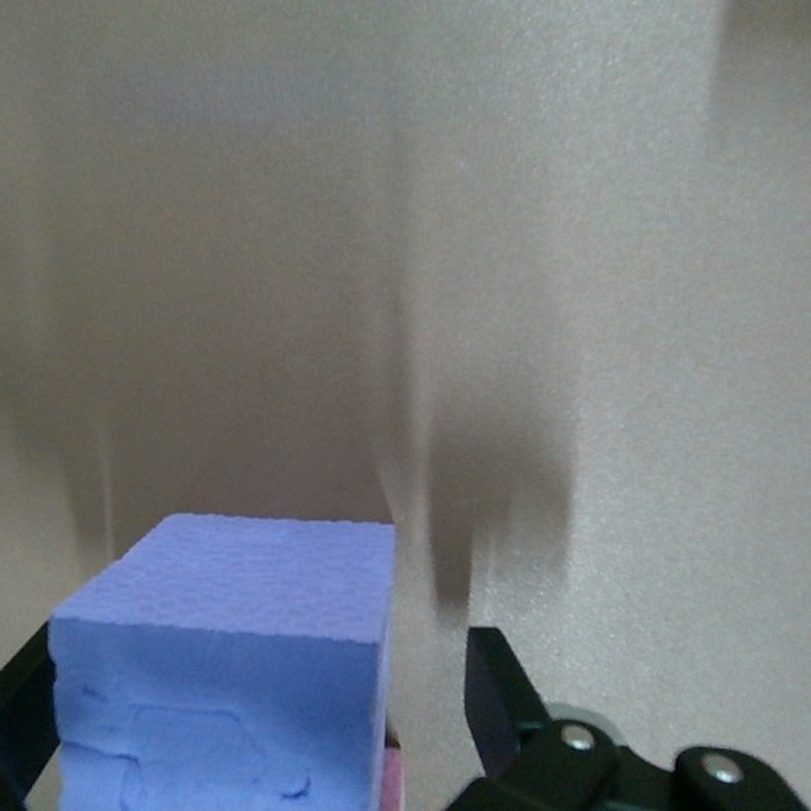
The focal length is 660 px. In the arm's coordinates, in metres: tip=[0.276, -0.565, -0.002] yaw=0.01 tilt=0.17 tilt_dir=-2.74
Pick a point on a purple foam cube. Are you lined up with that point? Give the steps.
Purple foam cube: pixel (223, 669)
Where the gripper would land: (275, 660)
Error right in the picture: about 0.003 m
Error up in the picture: about 0.027 m
Picture right, in the arm's axes = (cos(yaw), sin(yaw)) = (cos(0.01), sin(0.01)) = (1.000, 0.010)
Picture up, in the arm's axes = (-sin(yaw), cos(yaw)) = (-0.010, 1.000)
Move = error right * picture right + error up * picture up = 0.003 * (1.000, 0.010) + 0.027 * (-0.010, 1.000) = (0.003, 0.027) m
New position = tip + move = (0.276, -0.565) + (0.003, 0.027) = (0.279, -0.538) m
Distance to move = sqrt(0.003^2 + 0.027^2) = 0.027 m
Lined up (within 0.02 m)? 0.027 >= 0.02, so no
